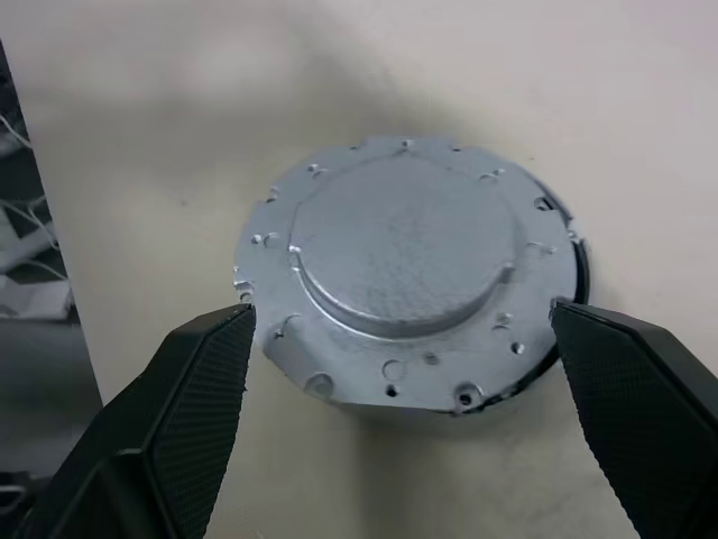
**Who is nearer to the camera, the point at [448, 367] or the point at [356, 90]?**
The point at [448, 367] is closer to the camera.

**Who is nearer to the camera, the point at [332, 477] or the point at [169, 210]?**
The point at [332, 477] is closer to the camera.

**Who is nearer to the camera, the point at [43, 149] or the point at [353, 284]?**
The point at [353, 284] is closer to the camera.

**Give the depth of the point at [491, 220] relative to the camera.**
It's roughly 0.114 metres from the lens.

**Judging from the image, how far is the point at [43, 149] from the point at [491, 220]?**
0.210 metres or so.

**How far do you reckon the point at [353, 284] is from the point at [169, 210]?**
My estimate is 0.106 metres.

